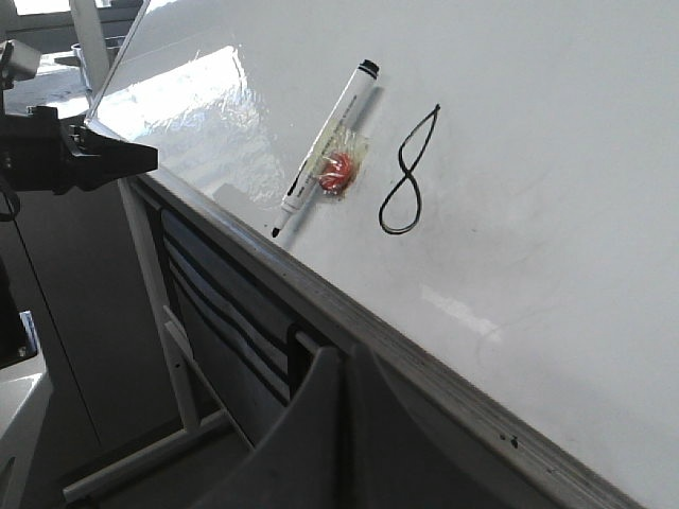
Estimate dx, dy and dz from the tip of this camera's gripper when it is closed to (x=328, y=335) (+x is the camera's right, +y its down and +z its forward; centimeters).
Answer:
(-1.1, 2.9, 22.4)

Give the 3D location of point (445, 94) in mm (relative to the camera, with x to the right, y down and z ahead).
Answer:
(64, -94, 328)

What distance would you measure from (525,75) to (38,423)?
47.1 cm

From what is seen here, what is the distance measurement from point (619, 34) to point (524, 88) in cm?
5.0

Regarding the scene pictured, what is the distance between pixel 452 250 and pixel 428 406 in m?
0.084

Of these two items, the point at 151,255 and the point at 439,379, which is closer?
the point at 439,379

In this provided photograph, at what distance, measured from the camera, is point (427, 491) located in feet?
0.204

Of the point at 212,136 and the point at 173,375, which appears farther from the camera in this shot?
the point at 173,375

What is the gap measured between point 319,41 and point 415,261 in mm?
248

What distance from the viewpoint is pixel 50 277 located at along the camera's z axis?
3.383 feet

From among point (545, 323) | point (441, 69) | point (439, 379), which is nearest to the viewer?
point (545, 323)

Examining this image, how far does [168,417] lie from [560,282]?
1.249 m

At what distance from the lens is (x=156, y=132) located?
0.661 m

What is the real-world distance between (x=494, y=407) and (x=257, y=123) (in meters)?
0.345

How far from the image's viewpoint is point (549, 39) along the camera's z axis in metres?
0.287

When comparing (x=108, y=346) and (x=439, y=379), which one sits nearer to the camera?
(x=439, y=379)

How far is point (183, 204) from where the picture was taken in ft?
1.746

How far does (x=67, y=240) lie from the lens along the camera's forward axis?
1.024 m

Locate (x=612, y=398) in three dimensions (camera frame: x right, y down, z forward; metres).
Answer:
(0.108, 0.062, 0.211)

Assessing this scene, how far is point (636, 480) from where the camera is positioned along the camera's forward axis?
197 millimetres

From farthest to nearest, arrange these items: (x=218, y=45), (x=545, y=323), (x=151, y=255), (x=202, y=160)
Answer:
(x=151, y=255), (x=218, y=45), (x=202, y=160), (x=545, y=323)

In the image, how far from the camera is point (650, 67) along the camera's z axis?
24.3cm

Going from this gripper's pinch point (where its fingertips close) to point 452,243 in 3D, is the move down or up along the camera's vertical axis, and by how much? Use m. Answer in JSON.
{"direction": "up", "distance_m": 0.032}

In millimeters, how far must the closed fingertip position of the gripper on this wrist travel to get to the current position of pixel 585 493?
145

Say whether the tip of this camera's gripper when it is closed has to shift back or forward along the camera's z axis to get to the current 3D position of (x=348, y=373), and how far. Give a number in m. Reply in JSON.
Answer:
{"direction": "back", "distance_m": 0.021}

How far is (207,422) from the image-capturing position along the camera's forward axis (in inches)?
53.05

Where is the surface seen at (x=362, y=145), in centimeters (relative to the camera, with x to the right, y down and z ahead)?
(1.3, -7.0, 37.0)
